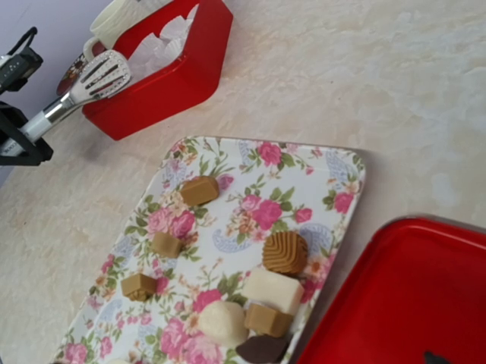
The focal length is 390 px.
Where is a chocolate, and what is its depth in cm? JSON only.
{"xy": [198, 191], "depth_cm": 32.2}
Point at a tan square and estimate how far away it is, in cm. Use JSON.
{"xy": [165, 246], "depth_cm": 30.3}
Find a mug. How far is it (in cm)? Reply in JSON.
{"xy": [122, 14], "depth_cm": 58.4}
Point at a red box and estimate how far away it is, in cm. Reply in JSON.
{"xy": [186, 83], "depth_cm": 41.1}
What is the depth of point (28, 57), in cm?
39.9
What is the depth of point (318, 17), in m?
0.397
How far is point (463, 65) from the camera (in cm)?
25.7
